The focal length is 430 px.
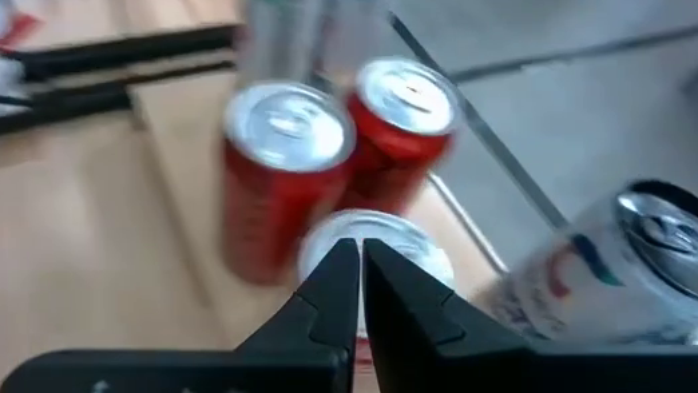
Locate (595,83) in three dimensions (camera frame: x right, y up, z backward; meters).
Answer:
(1.202, 0.552, -2.158)

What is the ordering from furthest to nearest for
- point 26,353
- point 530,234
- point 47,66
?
point 530,234
point 47,66
point 26,353

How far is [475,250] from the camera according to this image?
1.113 ft

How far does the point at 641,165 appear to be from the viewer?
188.3cm

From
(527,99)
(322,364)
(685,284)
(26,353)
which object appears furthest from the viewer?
(527,99)

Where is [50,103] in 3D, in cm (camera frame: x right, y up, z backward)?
(-24.8, 7.7, -34.4)

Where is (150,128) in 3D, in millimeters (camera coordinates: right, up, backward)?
(-154, 52, -327)

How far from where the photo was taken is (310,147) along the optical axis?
0.193m

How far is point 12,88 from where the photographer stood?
33.4 cm

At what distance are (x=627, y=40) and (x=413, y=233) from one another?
2.936 metres

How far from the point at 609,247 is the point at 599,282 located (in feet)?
0.049

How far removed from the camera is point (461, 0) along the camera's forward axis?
2.317 meters

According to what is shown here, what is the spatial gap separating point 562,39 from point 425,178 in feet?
8.152

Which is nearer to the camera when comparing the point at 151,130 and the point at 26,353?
the point at 26,353

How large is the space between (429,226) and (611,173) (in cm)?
178.5

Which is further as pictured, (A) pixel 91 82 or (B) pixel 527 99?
(B) pixel 527 99

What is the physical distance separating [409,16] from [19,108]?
80.14 inches

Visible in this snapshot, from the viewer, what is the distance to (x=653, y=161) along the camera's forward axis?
6.298ft

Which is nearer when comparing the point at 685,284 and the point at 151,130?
the point at 685,284

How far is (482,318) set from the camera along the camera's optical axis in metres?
0.068

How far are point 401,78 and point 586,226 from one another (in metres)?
0.114

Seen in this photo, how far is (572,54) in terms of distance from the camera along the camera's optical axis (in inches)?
89.55

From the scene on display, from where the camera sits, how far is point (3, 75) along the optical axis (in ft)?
1.095
